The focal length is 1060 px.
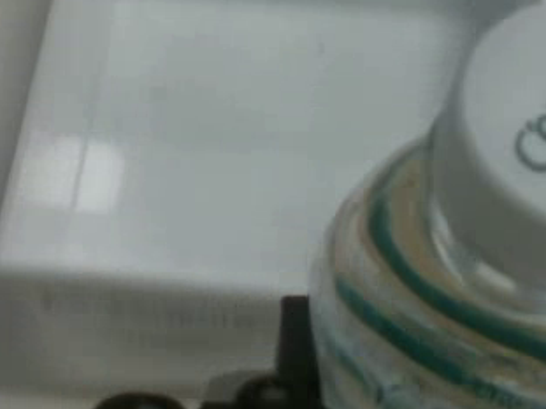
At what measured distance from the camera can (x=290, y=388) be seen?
13.7 centimetres

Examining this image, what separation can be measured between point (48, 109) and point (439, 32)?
0.614ft

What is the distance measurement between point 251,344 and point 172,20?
0.165 m

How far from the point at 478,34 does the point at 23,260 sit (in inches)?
9.30

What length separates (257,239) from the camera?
460 millimetres

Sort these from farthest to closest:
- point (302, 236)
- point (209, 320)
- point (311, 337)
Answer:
point (302, 236) > point (209, 320) > point (311, 337)

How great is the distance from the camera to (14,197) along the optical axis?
39.3 cm

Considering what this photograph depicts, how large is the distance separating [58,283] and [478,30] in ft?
0.758

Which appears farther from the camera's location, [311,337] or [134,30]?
[134,30]

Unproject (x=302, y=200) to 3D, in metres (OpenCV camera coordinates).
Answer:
(0.013, -0.002, 0.466)

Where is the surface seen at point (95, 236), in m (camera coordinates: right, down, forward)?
(-0.077, 0.014, 0.464)

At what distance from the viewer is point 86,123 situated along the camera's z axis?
0.475m

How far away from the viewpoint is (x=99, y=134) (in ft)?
1.577

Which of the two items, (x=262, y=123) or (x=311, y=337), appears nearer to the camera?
(x=311, y=337)

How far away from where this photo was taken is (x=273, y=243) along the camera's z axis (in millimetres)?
460

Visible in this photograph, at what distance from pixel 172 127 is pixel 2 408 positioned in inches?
5.54

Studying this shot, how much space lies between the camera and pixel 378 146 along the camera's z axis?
473mm

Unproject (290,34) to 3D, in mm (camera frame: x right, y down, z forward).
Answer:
(8, -80, 495)

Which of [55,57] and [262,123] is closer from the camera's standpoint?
[55,57]

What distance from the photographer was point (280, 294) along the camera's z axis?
0.372 meters

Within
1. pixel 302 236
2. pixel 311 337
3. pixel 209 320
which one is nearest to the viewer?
pixel 311 337

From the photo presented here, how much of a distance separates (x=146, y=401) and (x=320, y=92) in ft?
1.188

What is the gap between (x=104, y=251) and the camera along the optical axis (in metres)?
0.461
